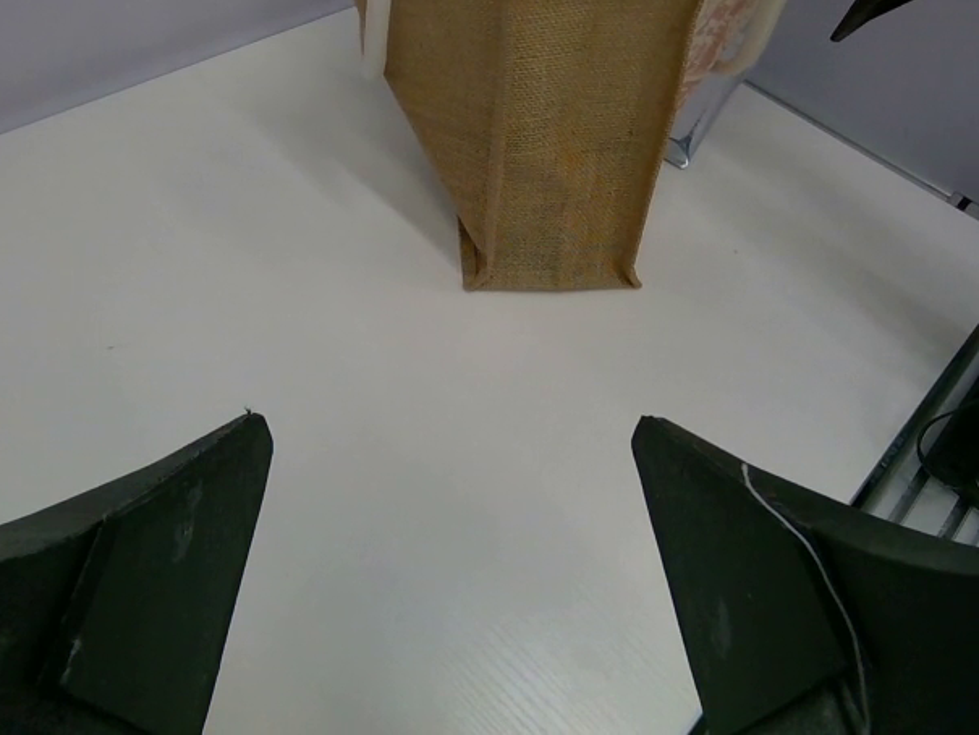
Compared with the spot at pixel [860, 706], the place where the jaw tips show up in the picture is higher.
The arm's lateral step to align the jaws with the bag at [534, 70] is 4.4 cm to the right.
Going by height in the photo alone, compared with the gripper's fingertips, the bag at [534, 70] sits higher.
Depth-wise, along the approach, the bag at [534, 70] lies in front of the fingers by 30.1 cm.
